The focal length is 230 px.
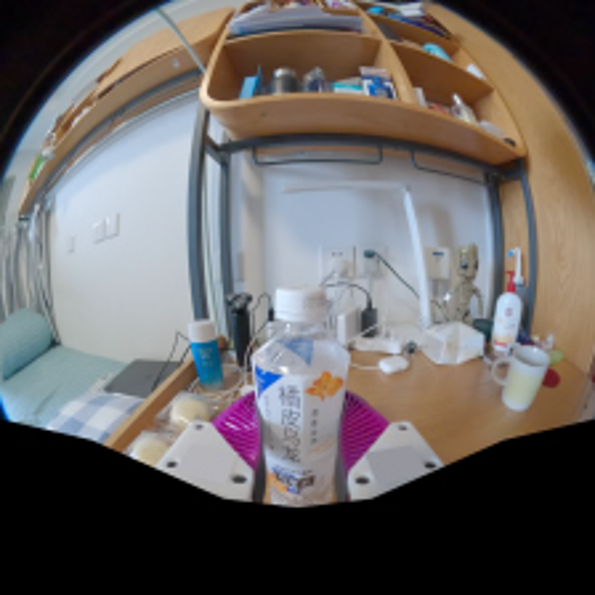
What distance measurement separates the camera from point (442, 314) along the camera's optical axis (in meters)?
0.531

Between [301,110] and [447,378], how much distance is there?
563 mm

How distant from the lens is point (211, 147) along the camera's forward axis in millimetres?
401

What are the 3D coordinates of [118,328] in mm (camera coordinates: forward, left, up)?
(648, 661, -117)

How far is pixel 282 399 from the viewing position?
0.307ft

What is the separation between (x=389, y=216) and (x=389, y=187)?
108 millimetres

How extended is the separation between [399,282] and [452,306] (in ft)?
0.533

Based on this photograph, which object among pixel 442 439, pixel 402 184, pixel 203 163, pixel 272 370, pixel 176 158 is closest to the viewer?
pixel 272 370

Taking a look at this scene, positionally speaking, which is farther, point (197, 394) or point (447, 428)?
point (197, 394)

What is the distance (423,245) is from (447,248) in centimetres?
7.3

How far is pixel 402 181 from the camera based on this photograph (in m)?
0.541

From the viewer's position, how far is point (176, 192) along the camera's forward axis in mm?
568

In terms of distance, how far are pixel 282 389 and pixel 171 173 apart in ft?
2.402

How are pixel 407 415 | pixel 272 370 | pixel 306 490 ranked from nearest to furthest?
pixel 272 370 < pixel 306 490 < pixel 407 415

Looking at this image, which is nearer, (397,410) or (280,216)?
(397,410)

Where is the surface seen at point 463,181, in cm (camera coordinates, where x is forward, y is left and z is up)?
(52.5, -52.5, 36.4)

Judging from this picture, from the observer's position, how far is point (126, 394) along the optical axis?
42.5 centimetres

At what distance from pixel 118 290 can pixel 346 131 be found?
33.05 inches

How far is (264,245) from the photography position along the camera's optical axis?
0.590 metres

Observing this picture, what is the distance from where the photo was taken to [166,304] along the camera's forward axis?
0.624 m

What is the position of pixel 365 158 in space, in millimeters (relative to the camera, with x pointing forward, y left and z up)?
(530, -180, 375)

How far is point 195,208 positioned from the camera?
0.381 m

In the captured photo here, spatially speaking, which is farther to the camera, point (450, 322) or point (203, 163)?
point (450, 322)
